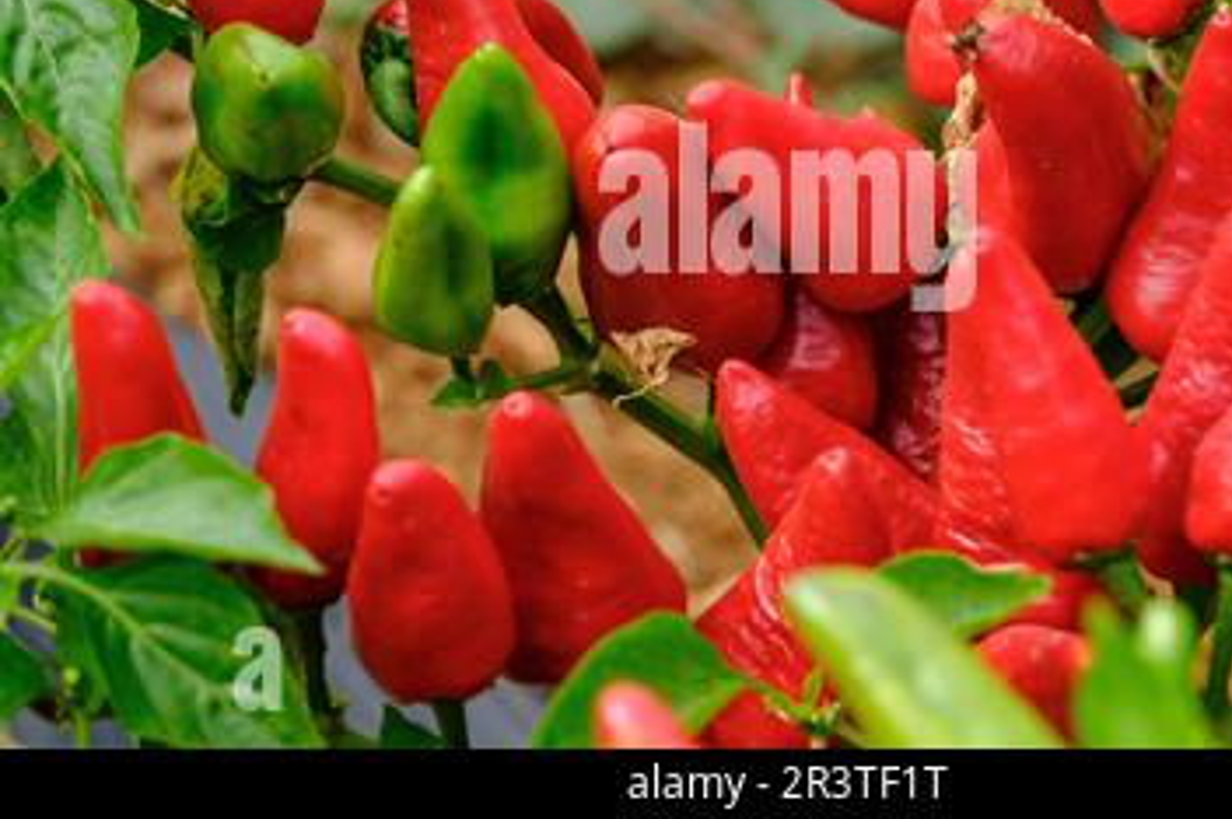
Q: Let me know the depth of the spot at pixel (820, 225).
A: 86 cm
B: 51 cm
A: A
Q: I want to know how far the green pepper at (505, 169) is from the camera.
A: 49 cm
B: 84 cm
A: B
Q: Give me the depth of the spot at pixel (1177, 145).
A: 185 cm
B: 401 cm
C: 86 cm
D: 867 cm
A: C
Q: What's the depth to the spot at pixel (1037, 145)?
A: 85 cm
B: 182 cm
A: A
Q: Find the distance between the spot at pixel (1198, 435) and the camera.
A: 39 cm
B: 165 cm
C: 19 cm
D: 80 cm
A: D
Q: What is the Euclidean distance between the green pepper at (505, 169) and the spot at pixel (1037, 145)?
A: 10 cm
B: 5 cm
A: A
